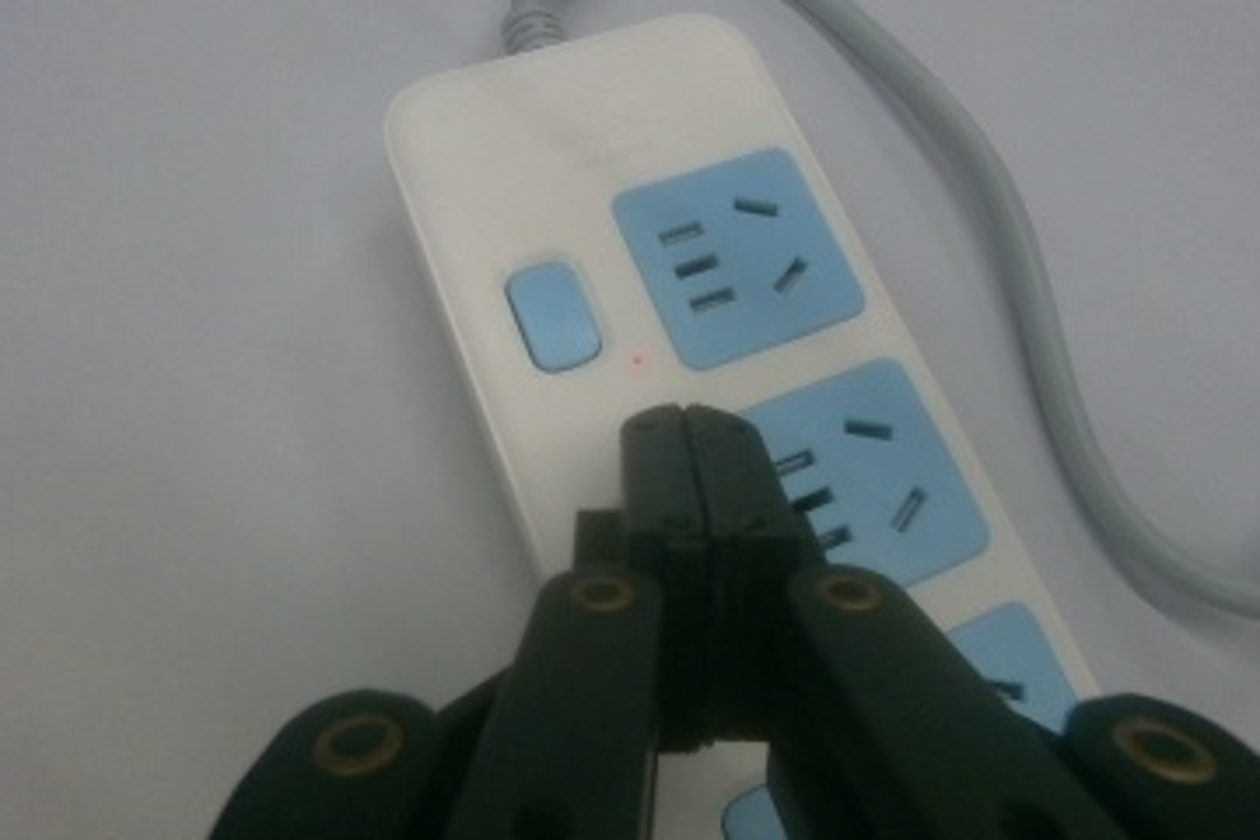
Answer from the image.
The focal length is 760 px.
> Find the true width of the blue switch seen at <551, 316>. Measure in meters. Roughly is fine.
0.01 m.
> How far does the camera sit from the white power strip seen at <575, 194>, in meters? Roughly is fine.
0.13 m.
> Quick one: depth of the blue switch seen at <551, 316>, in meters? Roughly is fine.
0.12 m.
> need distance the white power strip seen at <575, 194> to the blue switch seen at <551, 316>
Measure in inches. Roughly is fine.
1 in.
